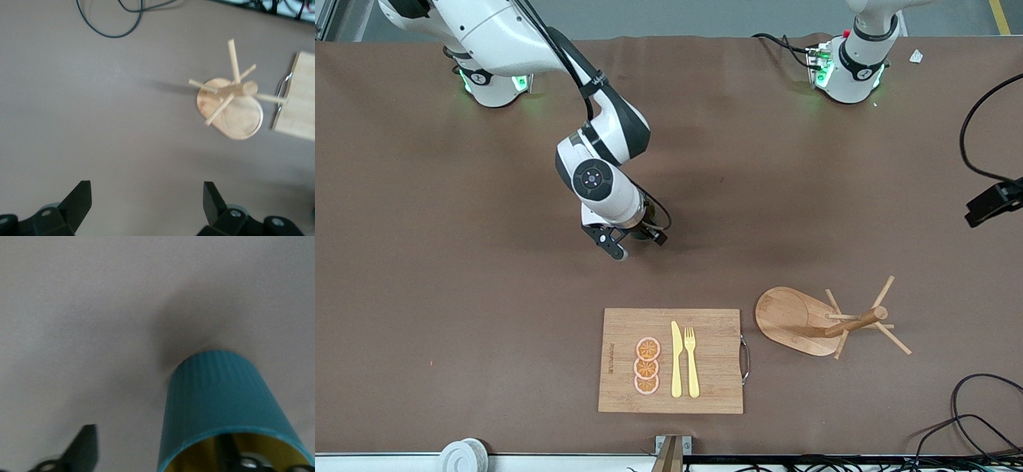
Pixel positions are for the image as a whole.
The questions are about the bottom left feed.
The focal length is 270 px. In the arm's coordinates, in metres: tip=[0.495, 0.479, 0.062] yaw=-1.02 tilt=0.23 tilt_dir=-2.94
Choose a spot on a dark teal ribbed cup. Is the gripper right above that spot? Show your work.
Dark teal ribbed cup: at (221, 397)
Where the gripper would land: (164, 387)
Error right in the image ~ 0.037 m
Error up in the image ~ 0.030 m (measured parallel to the ground, though from here the point appears below the landing spot)
Image right, in the arm's axes = (cos(yaw), sin(yaw)) = (cos(-1.02), sin(-1.02)) = (0.523, -0.852)
Image up, in the arm's axes = (-sin(yaw), cos(yaw)) = (0.852, 0.523)
Move = error right * image right + error up * image up = 0.037 * (0.523, -0.852) + 0.030 * (0.852, 0.523) = (0.045, -0.016) m
New position = tip + move = (0.495, 0.479) + (0.045, -0.016) = (0.540, 0.463) m
Distance to move = sqrt(0.045**2 + (-0.016)**2) = 0.048 m
Lined up (within 0.02 m)? 0.048 >= 0.02, so no
